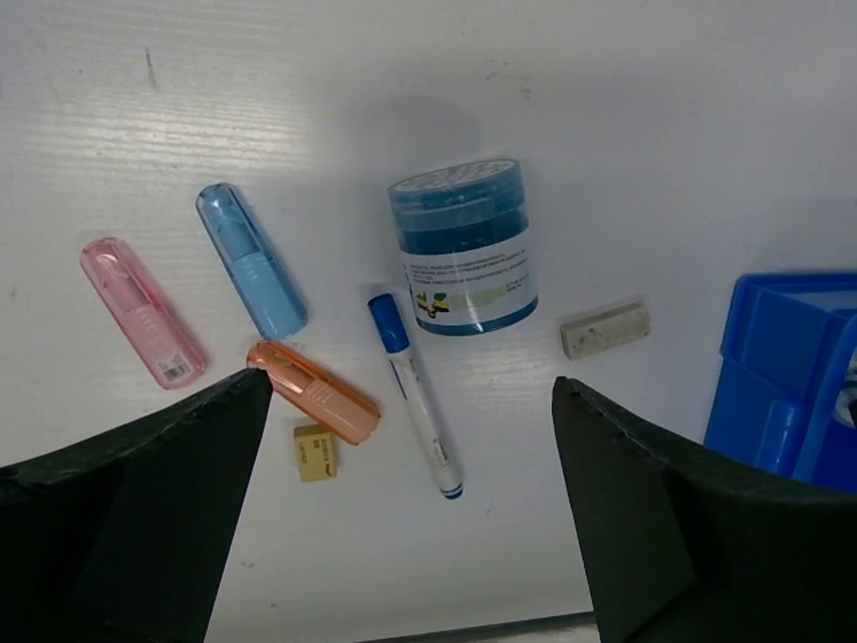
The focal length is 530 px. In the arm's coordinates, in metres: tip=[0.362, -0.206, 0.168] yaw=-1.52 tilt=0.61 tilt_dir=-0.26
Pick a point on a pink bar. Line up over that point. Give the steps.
Pink bar: pixel (121, 277)
Where the gripper would land: (361, 274)
Offset right in the picture ≈ -0.121 m
Offset up in the picture ≈ 0.003 m
Picture right, in the arm's axes = (cos(yaw), sin(yaw)) = (cos(-1.52), sin(-1.52)) = (0.051, -0.999)
Picture up, in the arm's axes = (-sin(yaw), cos(yaw)) = (0.999, 0.051)
Move = offset right × picture right + offset up × picture up = -0.121 × (0.051, -0.999) + 0.003 × (0.999, 0.051) = (-0.003, 0.121) m
New position = tip + move = (0.362, -0.206) + (-0.003, 0.121) = (0.359, -0.085) m
Distance to move = √((-0.003)² + 0.121²) = 0.121 m
Already lined up (within 0.02 m)? 0.121 ≥ 0.02, so no
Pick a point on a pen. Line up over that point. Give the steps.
Pen: pixel (382, 307)
Where the gripper would land: (361, 274)
Offset right in the picture ≈ 0.010 m
Offset up in the picture ≈ -0.017 m
Picture right, in the arm's axes = (cos(yaw), sin(yaw)) = (cos(-1.52), sin(-1.52)) = (0.051, -0.999)
Picture up, in the arm's axes = (-sin(yaw), cos(yaw)) = (0.999, 0.051)
Move = offset right × picture right + offset up × picture up = 0.010 × (0.051, -0.999) + (-0.017) × (0.999, 0.051) = (-0.016, -0.011) m
New position = tip + move = (0.362, -0.206) + (-0.016, -0.011) = (0.346, -0.217) m
Distance to move = √((-0.016)² + (-0.011)²) = 0.019 m
Already lined up (within 0.02 m)? 0.019 < 0.02, so yes
